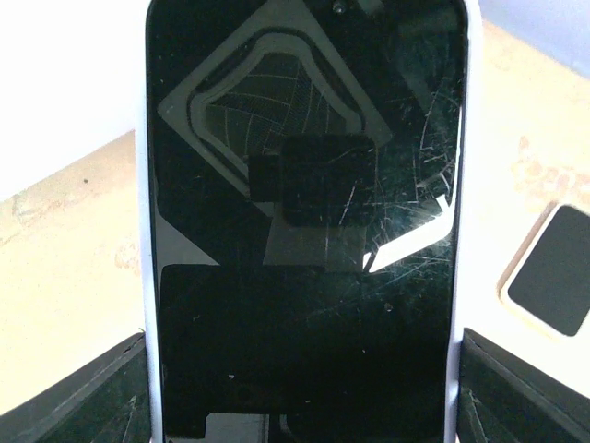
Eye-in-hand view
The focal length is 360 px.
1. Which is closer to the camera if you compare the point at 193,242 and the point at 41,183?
the point at 193,242
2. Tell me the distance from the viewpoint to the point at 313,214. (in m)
about 0.079 m
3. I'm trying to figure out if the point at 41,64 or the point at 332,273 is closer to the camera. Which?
the point at 332,273
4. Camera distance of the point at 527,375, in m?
about 0.065 m
